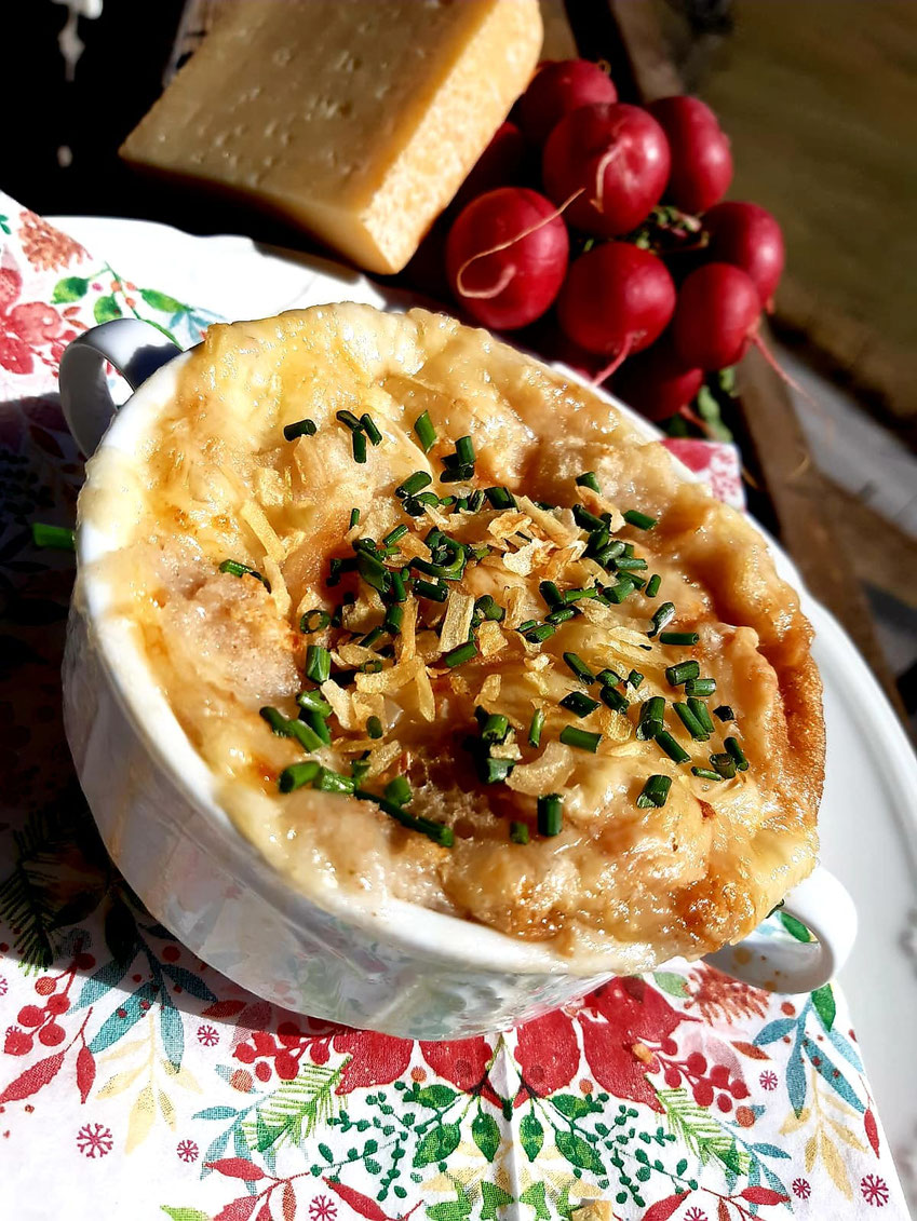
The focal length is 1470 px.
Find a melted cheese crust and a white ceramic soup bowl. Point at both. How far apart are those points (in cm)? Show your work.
Melted cheese crust: at (429, 701), depth ≈ 19.7 cm
White ceramic soup bowl: at (231, 869), depth ≈ 18.3 cm
Offset in the image plane ≈ 3.2 cm
Depth offset = 19.7 - 18.3 = 1.4 cm
Total distance = √(offset in the image plane² + depth offset²) = √(3.2² + 1.4²) = 3.5 cm
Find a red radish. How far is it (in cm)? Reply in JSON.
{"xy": [507, 257], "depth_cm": 35.4}
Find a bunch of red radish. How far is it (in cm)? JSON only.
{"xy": [619, 235], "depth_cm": 38.2}
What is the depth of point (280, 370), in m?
0.22
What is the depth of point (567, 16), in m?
0.50
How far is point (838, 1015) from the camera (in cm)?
24.8
